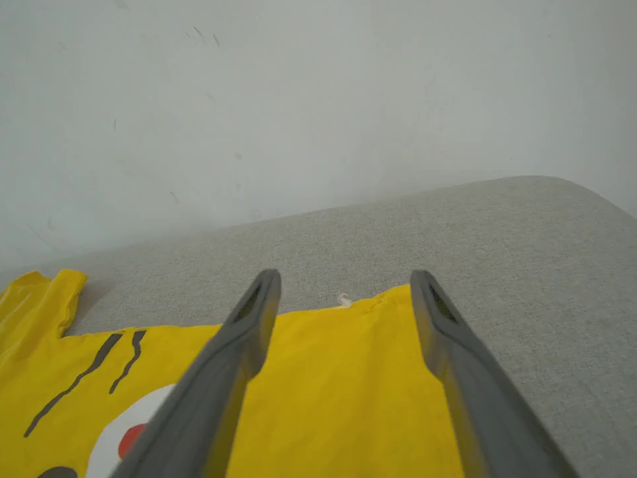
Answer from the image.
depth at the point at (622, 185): 21.0 in
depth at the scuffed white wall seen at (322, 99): 18.1 in
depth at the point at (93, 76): 17.0 in
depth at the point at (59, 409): 9.2 in
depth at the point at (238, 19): 15.6 in
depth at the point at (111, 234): 23.5 in
